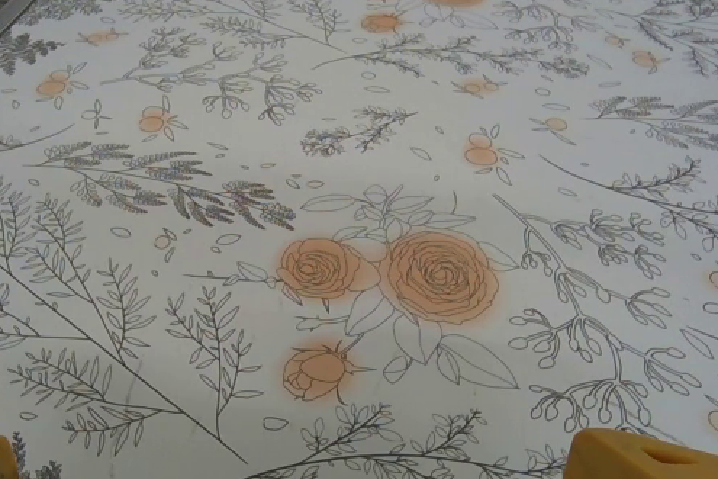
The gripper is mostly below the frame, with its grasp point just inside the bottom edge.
Estimate the left/right move needed to align the gripper with the floral cloth at (299, 225).

right 5 mm

Along the direction of approach, how far does the floral cloth at (299, 225) lie ahead of the tips?

126 mm

